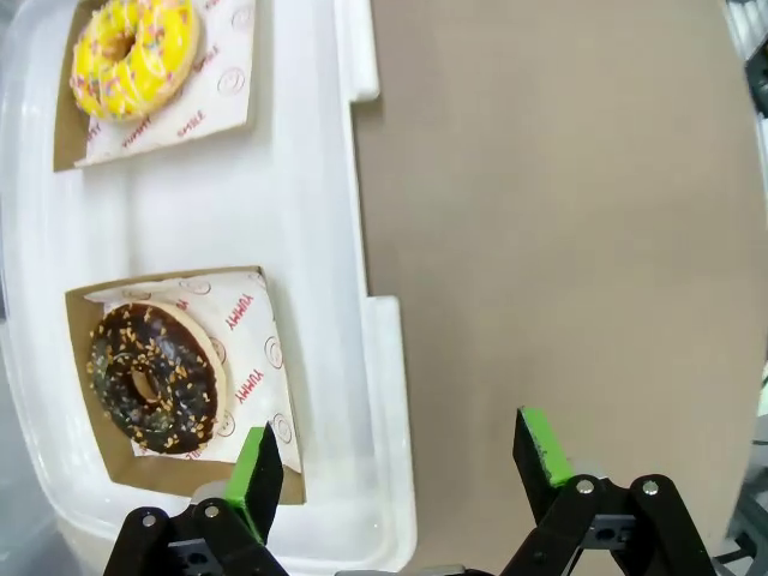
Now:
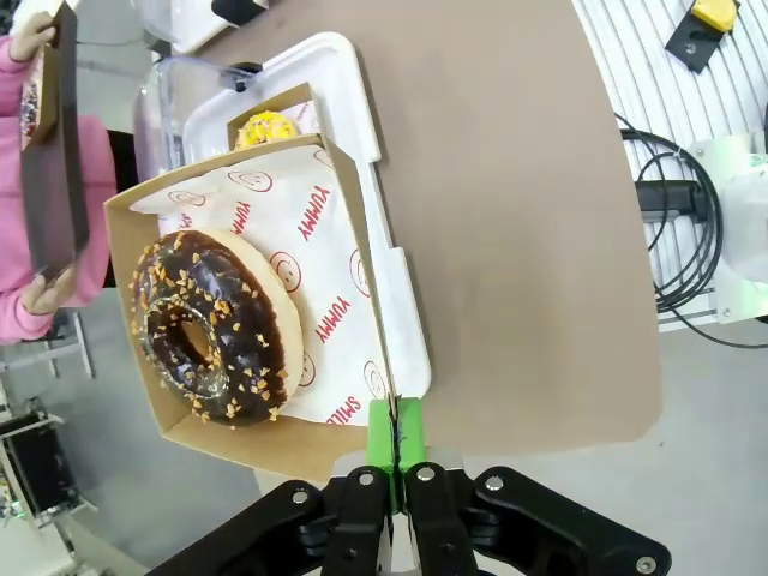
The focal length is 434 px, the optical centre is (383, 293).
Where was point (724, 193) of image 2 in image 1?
out of view
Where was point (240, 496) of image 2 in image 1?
hidden
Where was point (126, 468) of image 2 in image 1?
out of view
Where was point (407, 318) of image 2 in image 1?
[386, 445]
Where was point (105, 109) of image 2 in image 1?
out of view
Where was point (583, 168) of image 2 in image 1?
[723, 208]
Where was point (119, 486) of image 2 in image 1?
out of view
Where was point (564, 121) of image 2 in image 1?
[706, 126]
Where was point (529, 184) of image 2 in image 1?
[649, 214]
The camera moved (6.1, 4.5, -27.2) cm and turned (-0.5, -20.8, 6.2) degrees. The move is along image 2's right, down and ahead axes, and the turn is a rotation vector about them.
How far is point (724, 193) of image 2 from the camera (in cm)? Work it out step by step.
In image 1: out of view, so can't triangulate
Depth by eye ≈ 41.6 cm
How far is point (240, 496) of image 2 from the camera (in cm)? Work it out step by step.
In image 1: hidden, so can't triangulate
Depth by eye ≈ 208.3 cm
